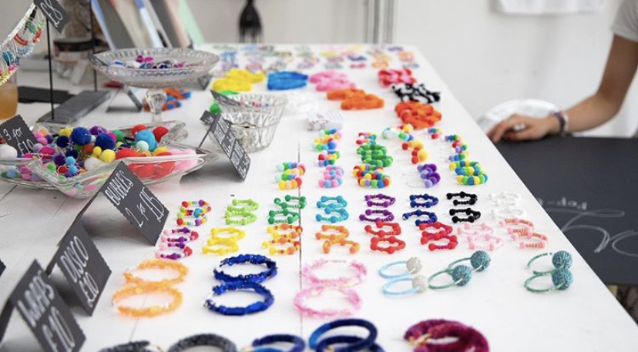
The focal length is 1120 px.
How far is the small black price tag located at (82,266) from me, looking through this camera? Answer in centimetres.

It's roughly 111.0 centimetres from the lens.

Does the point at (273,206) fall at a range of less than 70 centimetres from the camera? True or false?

false

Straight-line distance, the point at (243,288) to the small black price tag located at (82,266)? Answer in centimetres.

Best guess: 16.5 centimetres.

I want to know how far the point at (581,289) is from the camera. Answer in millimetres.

Estimated at 1157 millimetres.

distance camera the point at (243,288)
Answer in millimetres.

The depth is 1154 millimetres.

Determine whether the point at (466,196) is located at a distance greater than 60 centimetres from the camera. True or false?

true

